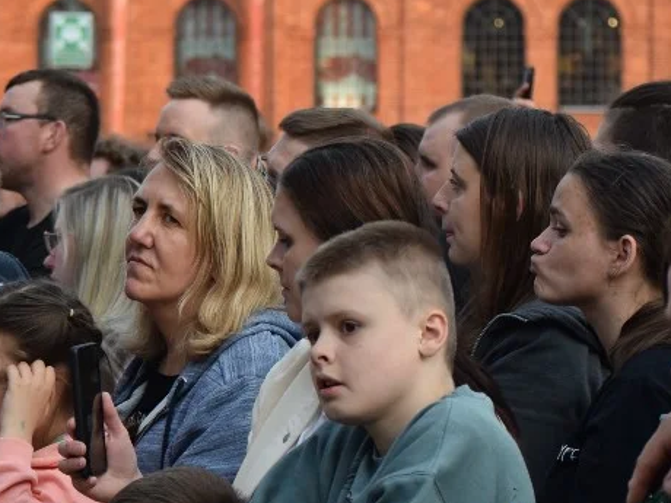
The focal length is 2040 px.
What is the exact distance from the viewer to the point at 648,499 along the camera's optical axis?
366 cm

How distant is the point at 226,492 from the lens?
465 centimetres

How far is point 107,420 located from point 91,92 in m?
3.69

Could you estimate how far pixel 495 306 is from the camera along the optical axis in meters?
5.43

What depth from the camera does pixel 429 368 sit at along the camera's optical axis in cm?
418

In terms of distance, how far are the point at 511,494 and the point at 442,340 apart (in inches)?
14.6

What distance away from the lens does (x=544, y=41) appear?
4185cm

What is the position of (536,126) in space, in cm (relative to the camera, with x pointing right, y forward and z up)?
(55, 563, 34)

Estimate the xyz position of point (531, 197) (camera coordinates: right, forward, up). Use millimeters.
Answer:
(525, 5495, 145)

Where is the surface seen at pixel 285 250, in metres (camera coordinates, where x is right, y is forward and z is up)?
(-0.13, 5.13, 0.00)

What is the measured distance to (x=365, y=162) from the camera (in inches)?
205

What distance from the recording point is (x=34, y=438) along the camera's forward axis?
5.36 meters

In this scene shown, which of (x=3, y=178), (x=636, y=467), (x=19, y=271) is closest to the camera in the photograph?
(x=636, y=467)

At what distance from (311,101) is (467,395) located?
3932 cm

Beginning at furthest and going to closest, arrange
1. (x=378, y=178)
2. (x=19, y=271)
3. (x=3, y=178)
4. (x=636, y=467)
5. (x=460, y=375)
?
(x=3, y=178) > (x=19, y=271) > (x=378, y=178) > (x=460, y=375) > (x=636, y=467)

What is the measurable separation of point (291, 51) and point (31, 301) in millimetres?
37516

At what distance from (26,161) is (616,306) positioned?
3.91 meters

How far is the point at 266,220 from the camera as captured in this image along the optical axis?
5610mm

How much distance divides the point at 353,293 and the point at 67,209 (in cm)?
225

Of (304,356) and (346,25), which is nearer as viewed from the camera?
(304,356)

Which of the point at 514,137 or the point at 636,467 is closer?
the point at 636,467

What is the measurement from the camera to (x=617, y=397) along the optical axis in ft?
14.3

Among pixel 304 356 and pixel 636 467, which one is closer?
pixel 636 467
